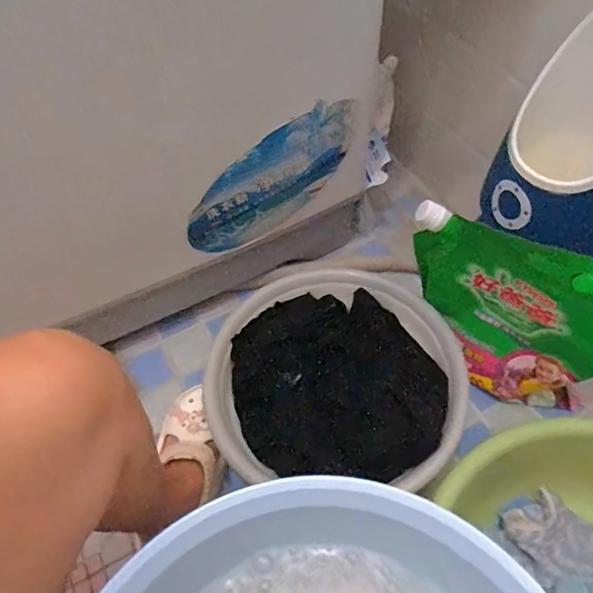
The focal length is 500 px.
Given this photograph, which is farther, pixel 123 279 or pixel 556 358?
pixel 123 279

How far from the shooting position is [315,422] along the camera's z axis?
73.5cm

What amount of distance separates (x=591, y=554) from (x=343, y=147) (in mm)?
627

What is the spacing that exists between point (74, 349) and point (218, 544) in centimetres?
23.9

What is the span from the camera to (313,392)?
2.441 ft

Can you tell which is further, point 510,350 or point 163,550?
point 510,350

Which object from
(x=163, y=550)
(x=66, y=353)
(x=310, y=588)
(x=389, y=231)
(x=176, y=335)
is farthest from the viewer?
(x=389, y=231)

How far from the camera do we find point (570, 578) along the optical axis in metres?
0.572

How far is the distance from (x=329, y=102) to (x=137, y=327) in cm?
49.1

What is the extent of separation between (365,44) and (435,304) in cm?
36.8

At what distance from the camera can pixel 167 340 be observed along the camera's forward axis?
90.5 cm

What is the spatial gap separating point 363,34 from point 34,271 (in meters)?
0.516

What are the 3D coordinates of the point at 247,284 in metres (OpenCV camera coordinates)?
(-0.088, -0.023, 0.911)

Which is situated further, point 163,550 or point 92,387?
point 163,550

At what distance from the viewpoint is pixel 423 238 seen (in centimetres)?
62.6

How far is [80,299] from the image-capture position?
72.5 cm

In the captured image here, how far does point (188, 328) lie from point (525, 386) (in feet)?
1.859

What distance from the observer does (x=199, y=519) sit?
400 millimetres

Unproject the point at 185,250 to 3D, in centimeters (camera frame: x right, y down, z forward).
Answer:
(-16.0, -6.6, 72.7)

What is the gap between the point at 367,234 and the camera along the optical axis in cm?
101.3

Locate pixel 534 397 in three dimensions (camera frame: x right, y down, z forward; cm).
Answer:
(36.3, 15.4, 75.0)

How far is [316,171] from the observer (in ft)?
2.456

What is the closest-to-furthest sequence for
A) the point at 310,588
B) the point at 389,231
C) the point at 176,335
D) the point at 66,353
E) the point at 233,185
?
1. the point at 66,353
2. the point at 310,588
3. the point at 233,185
4. the point at 176,335
5. the point at 389,231
